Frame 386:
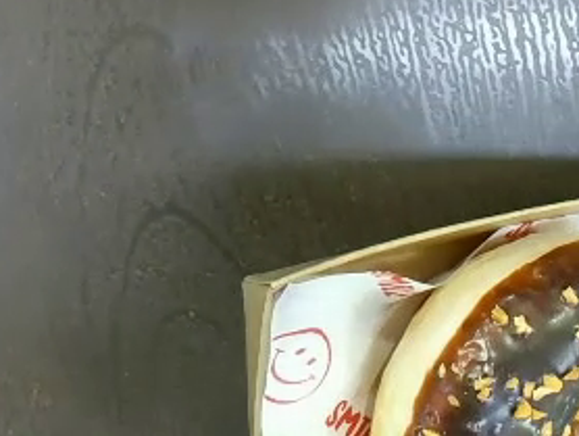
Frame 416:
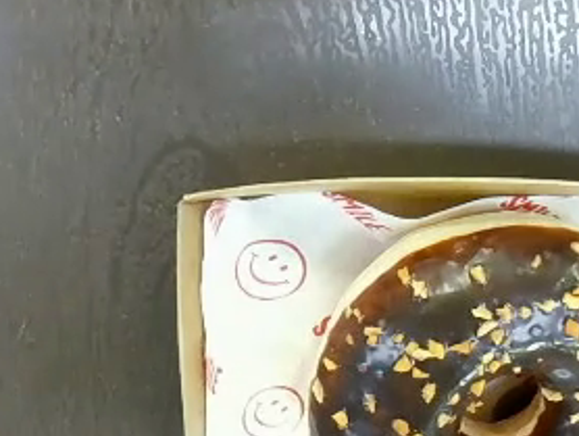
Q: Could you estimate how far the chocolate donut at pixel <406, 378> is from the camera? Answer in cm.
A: 16.1
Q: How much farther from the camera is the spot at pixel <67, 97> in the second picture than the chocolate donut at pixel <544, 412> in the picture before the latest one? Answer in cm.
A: 3.9
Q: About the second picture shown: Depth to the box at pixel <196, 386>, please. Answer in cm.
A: 17.7
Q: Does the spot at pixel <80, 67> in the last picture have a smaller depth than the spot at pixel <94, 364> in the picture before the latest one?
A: yes
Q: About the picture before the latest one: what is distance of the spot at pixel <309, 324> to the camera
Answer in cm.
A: 15.3
